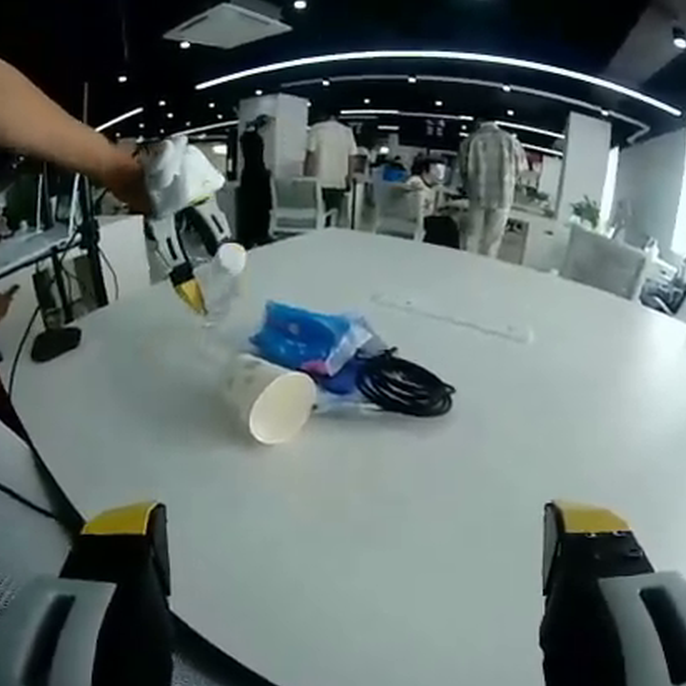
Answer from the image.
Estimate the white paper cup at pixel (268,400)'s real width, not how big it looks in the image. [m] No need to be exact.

About 0.09 meters across.

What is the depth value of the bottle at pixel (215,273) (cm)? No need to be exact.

About 36 centimeters.

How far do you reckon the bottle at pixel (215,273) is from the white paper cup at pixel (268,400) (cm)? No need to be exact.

16 centimeters

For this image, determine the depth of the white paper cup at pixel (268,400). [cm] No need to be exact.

It's 31 centimeters away.

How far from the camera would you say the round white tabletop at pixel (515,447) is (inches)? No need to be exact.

It's 13 inches away.

